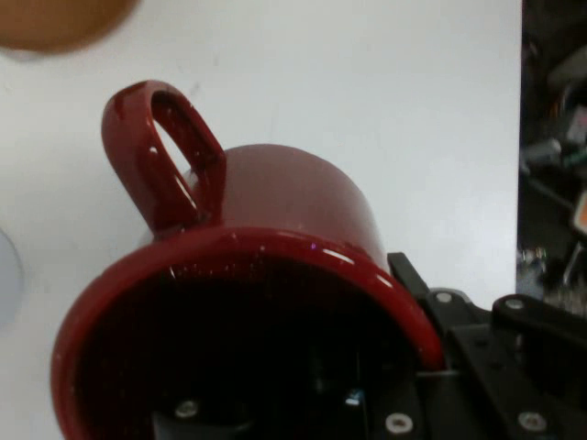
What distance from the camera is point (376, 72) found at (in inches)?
14.76

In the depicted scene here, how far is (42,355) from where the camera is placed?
0.37m

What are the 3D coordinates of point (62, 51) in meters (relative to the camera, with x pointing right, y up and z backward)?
(-0.154, 0.112, -0.373)

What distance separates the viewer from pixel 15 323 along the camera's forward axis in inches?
14.51

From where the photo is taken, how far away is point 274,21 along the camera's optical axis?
1.232 ft

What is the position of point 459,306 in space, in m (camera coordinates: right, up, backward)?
(0.043, -0.023, -0.144)

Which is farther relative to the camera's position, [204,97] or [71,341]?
[204,97]

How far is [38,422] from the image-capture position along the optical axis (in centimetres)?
36.8

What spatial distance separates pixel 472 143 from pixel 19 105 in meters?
0.30

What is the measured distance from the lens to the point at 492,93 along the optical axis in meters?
0.38

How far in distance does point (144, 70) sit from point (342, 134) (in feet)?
0.46

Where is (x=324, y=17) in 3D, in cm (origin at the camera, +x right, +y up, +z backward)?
(2.0, 13.6, -37.6)

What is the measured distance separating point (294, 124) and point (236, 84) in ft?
0.16

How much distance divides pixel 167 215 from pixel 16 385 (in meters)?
0.31

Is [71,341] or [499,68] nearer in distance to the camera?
[71,341]

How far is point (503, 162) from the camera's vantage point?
37.4 cm

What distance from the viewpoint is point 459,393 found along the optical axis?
11.1 cm

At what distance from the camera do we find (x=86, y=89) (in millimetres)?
373

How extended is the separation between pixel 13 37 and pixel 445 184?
0.970ft

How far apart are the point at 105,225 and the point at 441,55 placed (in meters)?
0.25
